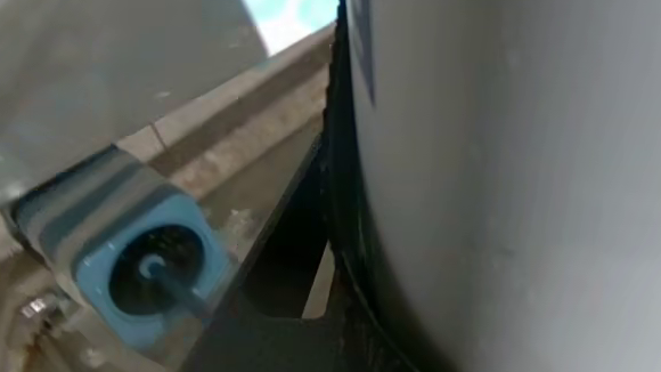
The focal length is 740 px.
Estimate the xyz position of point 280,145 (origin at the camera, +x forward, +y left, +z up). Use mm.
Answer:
(798, 50, 46)

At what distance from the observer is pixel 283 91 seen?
0.799 meters

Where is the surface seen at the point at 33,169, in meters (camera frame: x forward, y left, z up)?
(0.272, 0.101, 0.007)

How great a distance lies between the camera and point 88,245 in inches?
23.14

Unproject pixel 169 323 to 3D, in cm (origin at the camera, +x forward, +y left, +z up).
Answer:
(61.9, 12.5, -10.8)

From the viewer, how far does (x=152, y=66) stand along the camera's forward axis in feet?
0.920

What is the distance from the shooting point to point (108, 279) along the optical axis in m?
0.590

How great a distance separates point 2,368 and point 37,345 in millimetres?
47

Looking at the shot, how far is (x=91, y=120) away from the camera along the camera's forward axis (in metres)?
0.276

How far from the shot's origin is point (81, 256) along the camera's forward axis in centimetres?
58.3

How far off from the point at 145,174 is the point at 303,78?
231mm

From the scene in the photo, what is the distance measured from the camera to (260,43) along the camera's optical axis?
0.302 meters

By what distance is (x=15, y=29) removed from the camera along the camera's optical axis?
9.79 inches

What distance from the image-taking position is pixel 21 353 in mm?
718
